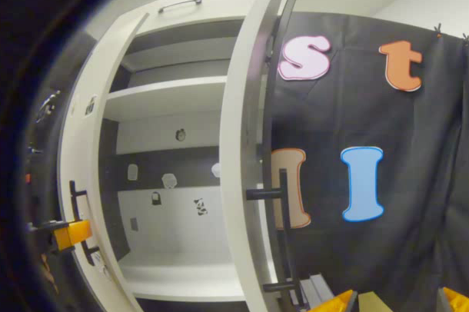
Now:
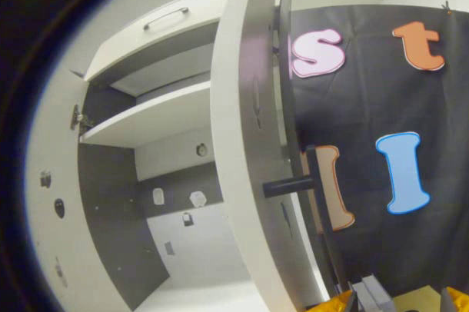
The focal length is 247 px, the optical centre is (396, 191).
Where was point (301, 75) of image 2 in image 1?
[285, 78]
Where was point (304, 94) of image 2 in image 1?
[284, 97]
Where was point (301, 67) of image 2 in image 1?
[286, 69]
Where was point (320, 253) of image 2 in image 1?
[277, 249]
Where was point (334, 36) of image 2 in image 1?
[324, 44]
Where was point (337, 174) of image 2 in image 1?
[300, 176]
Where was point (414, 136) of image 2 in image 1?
[378, 151]
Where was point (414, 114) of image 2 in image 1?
[381, 130]
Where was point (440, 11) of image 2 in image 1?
[430, 33]
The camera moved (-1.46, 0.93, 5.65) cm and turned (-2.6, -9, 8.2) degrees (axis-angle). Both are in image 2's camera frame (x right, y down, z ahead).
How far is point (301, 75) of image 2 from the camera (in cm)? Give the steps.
Match in image 1: (285, 78)
Lens distortion: too large to triangulate
Depth by eye ≈ 72.0 cm
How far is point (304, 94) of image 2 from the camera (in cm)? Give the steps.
Match in image 1: (284, 97)
Lens distortion: too large to triangulate
Depth by eye ≈ 73.6 cm
